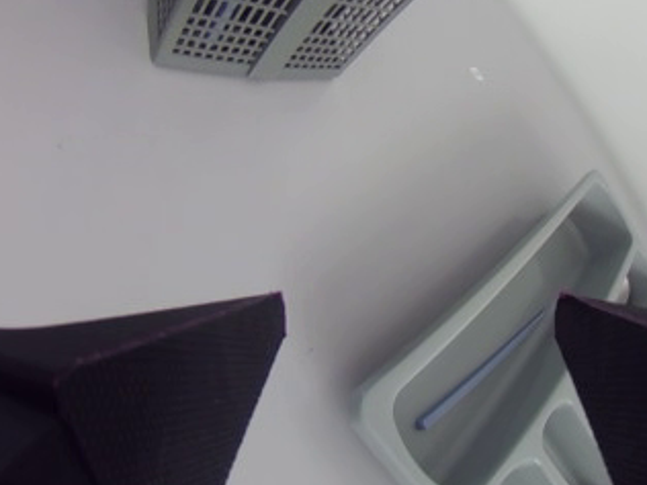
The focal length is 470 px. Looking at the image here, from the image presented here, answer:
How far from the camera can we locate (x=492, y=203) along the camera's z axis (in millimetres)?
377

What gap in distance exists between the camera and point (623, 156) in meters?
0.608

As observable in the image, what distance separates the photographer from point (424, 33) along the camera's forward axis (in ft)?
1.445

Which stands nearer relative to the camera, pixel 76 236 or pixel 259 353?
pixel 259 353

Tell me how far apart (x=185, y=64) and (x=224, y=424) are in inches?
9.07

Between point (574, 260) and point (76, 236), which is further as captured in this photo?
point (574, 260)

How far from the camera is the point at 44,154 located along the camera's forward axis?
0.198 meters

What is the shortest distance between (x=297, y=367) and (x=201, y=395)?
16.1cm

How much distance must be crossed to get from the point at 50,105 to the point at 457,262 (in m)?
0.281

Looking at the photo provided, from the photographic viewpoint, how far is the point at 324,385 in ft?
0.763

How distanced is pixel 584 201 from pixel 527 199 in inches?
2.45

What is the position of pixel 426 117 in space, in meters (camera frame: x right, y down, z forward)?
(0.086, -0.106, 0.377)

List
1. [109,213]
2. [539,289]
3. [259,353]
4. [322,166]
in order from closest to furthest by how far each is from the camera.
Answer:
[259,353] → [109,213] → [322,166] → [539,289]

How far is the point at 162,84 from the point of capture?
25.1cm

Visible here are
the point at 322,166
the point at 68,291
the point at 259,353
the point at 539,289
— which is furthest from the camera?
the point at 539,289

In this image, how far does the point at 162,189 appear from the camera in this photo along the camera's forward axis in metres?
0.229

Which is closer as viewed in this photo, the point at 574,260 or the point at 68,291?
the point at 68,291

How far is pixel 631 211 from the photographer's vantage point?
1.888 feet

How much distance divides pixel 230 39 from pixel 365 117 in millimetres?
127

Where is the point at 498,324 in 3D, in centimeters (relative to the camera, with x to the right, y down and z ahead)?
(12.3, 6.2, 31.6)

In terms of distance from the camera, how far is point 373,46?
37.8 cm

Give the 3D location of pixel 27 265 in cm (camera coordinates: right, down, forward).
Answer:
(-13.4, 1.4, 17.8)

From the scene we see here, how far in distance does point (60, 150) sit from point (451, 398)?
25.5 centimetres
